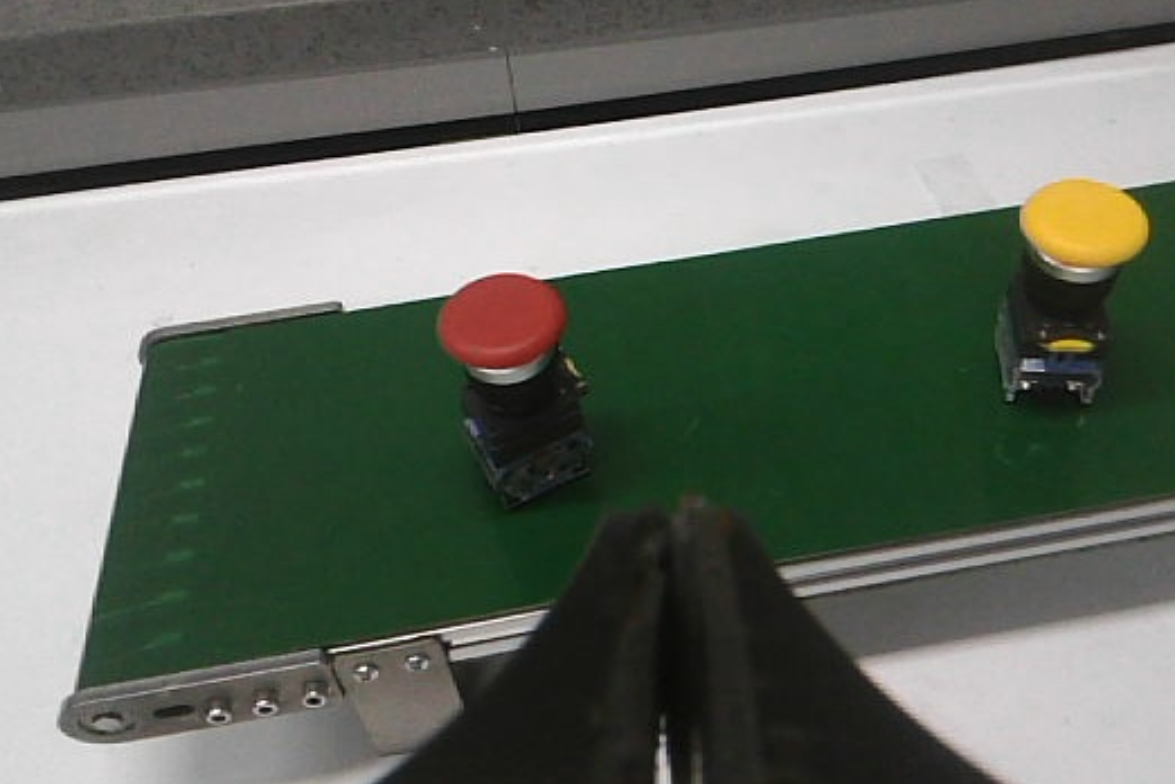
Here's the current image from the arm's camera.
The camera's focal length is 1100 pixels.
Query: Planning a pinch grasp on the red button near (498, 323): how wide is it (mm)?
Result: 38 millimeters.
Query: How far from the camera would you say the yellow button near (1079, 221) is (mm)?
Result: 353 millimeters.
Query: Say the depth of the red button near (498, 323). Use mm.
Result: 326 millimeters.
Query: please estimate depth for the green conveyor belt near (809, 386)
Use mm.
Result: 402 millimeters.
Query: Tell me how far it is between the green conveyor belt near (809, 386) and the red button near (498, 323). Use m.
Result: 0.129 meters.
